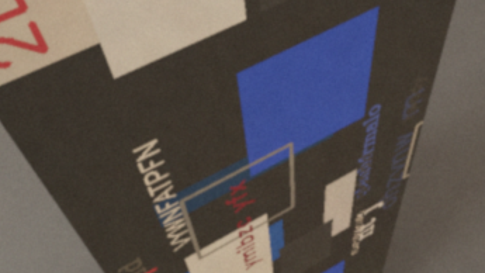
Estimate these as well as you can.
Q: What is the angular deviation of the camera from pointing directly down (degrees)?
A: 22
